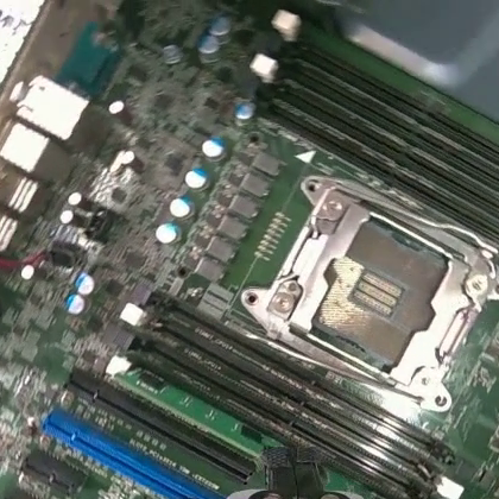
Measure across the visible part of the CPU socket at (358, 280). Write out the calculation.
True size ~ 8.5 cm
Edge pixels: (291, 249), (467, 332)
Apparent size = sqrt((467 - 291)**2 + (332 - 249)**2) = 195 px
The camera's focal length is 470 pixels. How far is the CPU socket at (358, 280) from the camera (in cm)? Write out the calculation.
Depth = focal length * true size / apparent size = 470 * 8.5 / 195 = 20.5 cm
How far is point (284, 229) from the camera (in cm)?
20.8
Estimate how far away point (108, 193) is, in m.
0.209
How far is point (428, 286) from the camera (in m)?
0.205
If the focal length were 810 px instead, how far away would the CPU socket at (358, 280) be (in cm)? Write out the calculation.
Depth = focal length * true size / apparent size = 810 * 8.5 / 195 = 35.3 cm
